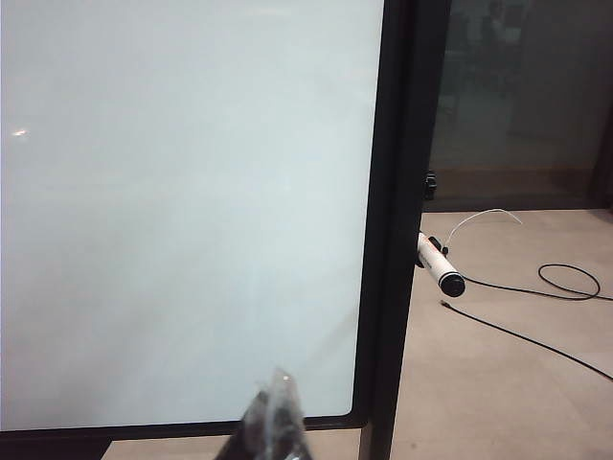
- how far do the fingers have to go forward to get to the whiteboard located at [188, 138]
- 20.7 cm
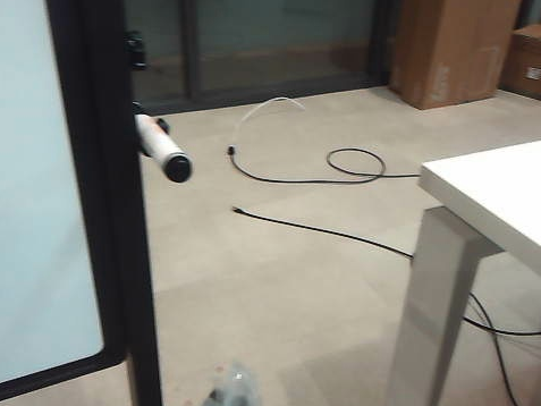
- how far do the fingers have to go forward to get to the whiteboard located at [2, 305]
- 17.6 cm
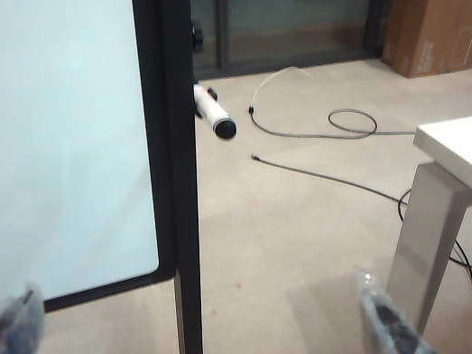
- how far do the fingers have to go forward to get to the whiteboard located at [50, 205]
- 17.8 cm
